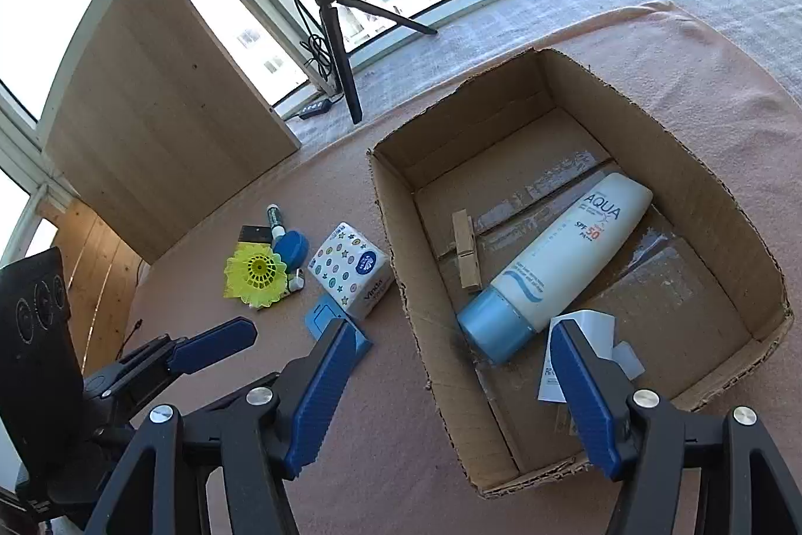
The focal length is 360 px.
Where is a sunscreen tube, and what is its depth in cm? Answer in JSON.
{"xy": [574, 248], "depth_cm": 20.0}
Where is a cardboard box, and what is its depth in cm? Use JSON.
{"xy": [509, 150], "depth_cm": 29.8}
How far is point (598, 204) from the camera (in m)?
0.211
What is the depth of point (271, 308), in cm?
34.4
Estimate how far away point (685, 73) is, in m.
0.259
